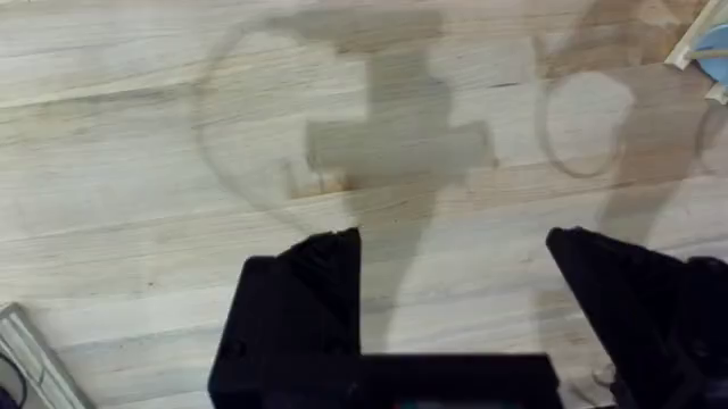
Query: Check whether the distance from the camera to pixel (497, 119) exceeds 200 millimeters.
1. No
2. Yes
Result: 2
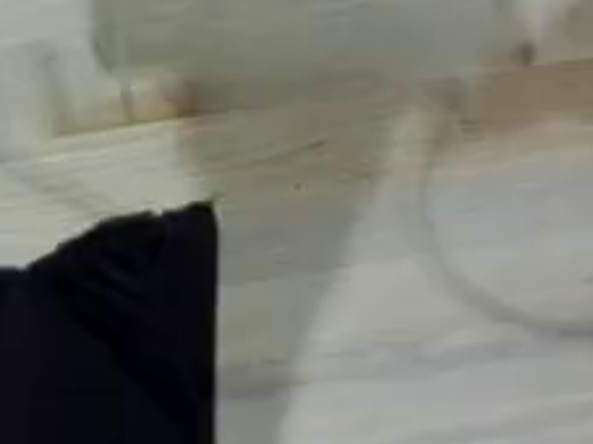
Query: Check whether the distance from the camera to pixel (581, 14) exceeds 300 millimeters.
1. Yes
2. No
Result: 1
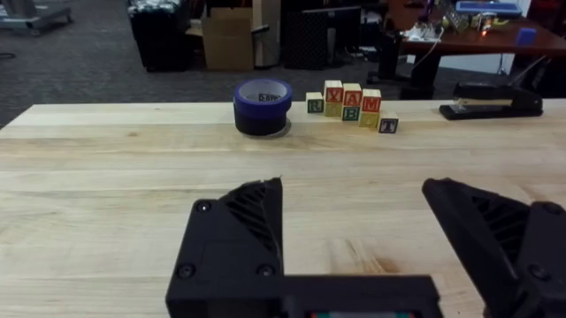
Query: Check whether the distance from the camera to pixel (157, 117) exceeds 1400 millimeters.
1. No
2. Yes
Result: 1
